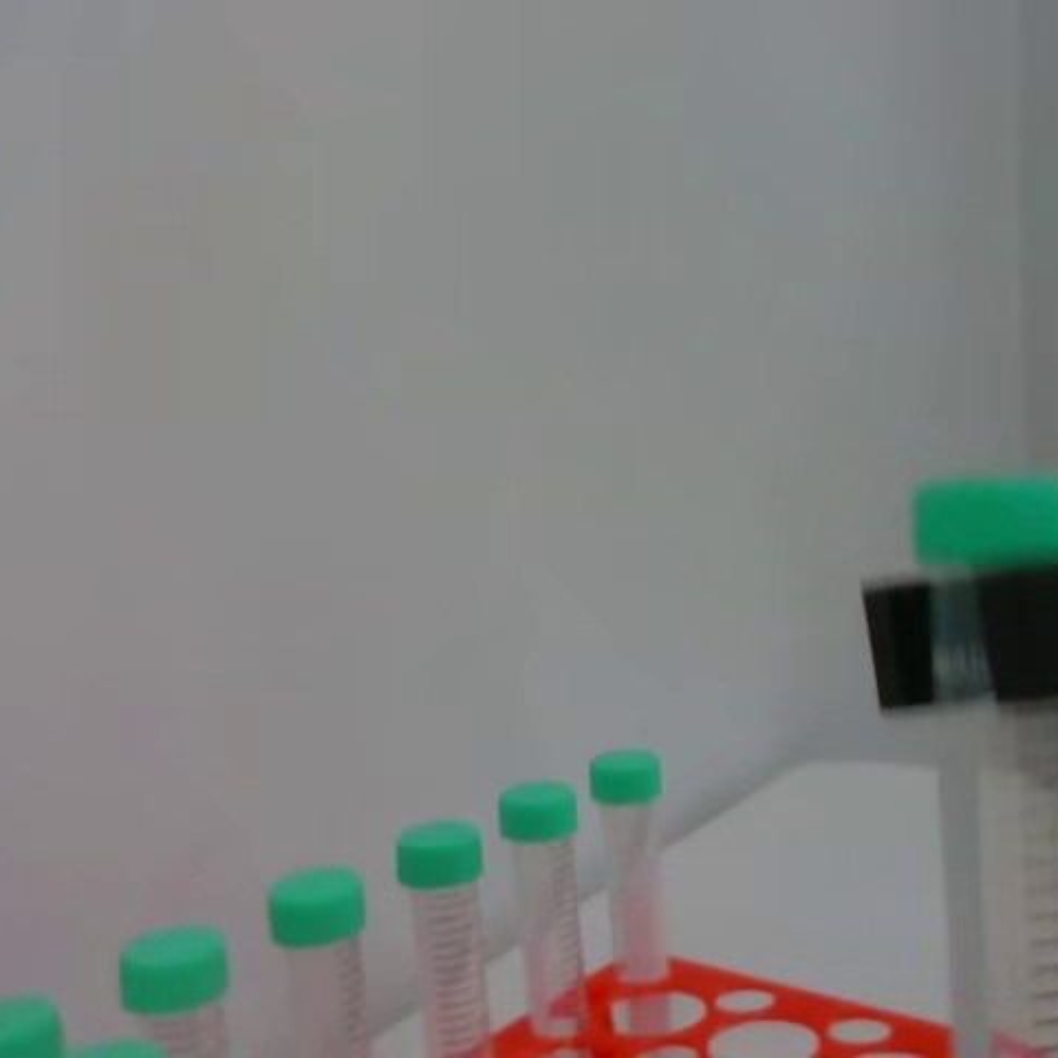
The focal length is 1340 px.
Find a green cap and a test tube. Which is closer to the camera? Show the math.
Green cap: at (314, 904), depth ≈ 37.2 cm
Test tube: at (441, 854), depth ≈ 40.9 cm
Comparison: 37.2 < 40.9
Closer to the camera: green cap
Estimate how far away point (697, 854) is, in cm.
67.7
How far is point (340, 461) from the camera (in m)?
0.507
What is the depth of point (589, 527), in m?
0.630
